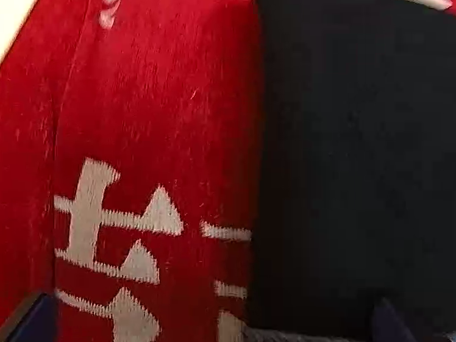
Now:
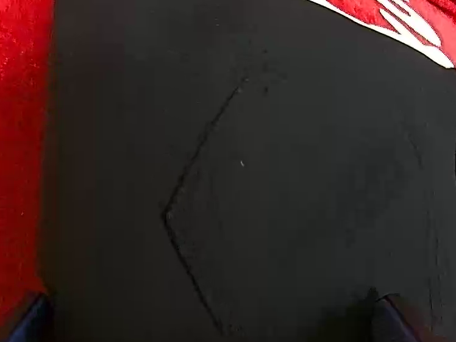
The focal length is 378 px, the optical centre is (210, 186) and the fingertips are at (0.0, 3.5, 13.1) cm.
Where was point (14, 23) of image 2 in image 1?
[216, 30]
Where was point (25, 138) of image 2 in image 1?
[236, 103]
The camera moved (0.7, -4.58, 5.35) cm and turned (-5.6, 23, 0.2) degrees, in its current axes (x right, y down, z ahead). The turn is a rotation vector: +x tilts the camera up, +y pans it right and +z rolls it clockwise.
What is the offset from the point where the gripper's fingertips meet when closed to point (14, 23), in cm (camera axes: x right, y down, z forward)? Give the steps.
Match in image 1: (216, 30)
Lens distortion: too large to triangulate
Estimated depth ≈ 15.2 cm
Right of the camera ≈ -9.5 cm
Down from the camera ≈ -7.8 cm
Offset = (right, down, depth) − fingertips = (-9.5, -7.8, 15.2) − (0.0, 3.5, 13.1) = (-9.5, -11.3, 2.1) cm
Would closing now pinch that exact spot? no
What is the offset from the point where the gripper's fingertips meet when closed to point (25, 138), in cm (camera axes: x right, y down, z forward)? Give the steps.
Match in image 1: (236, 103)
Lens distortion: large, but it has little effect on this depth
Without the rotation = (236, 103) rotated by (5.6, -23, -0.2) degrees = (77, 57)
Parallax in y = 57 − 138 = -81 px
Pixels from centre = 57 − 186 = -129 px
Depth = (focal length × move down − pixels from centre × move ahead) / parallax = (378 × (-4.58) − (-129) × 5.35) / (-81) = (-1731.24 − (-690.15)) / (-81) = -1041.09 / (-81) = 12.9 cm
Right of the camera ≈ -7.0 cm
Down from the camera ≈ -1.8 cm
Offset = (right, down, depth) − fingertips = (-7.0, -1.8, 12.9) − (0.0, 3.5, 13.1) = (-7.0, -5.3, -0.2) cm
Would closing now pinch that exact spot? no
